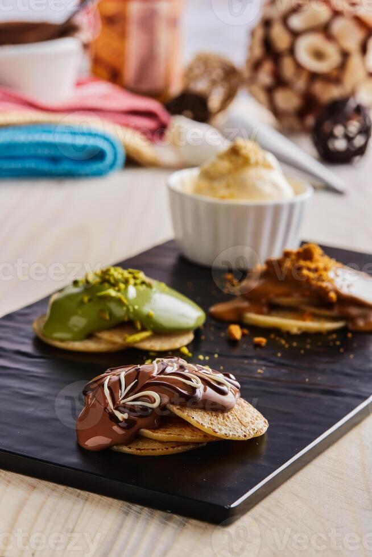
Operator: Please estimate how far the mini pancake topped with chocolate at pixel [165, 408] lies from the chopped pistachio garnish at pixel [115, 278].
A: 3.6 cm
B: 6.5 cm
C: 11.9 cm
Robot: C
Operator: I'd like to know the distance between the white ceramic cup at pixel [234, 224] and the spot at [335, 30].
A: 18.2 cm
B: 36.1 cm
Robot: B
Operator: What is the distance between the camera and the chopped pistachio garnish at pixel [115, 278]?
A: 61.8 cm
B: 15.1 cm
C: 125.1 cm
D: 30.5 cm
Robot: A
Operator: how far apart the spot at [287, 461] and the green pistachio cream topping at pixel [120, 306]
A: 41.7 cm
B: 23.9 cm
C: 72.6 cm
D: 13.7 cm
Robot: D
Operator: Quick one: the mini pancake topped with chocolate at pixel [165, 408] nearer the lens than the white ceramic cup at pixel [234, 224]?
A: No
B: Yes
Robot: B
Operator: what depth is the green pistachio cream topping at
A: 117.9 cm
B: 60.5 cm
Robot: B
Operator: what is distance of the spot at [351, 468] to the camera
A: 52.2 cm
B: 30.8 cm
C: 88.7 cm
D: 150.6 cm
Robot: A
